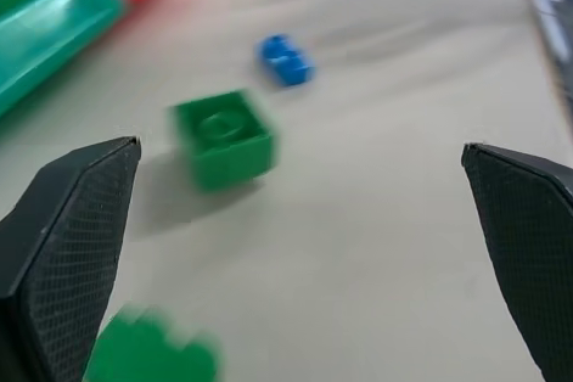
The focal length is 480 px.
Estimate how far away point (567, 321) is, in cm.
6.7
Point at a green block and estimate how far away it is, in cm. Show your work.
Location: (226, 140)
Edge pixels: (213, 96), (241, 181)
Span in the image = √((241 − 213)² + (181 − 96)²) = 89 px
Actual span ≈ 3.6 cm
Distance from the camera = focal length × actual span / span in the image = 480 × 3.6 / 89 = 19.4 cm
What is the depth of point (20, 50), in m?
0.189
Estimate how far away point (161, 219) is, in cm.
17.0
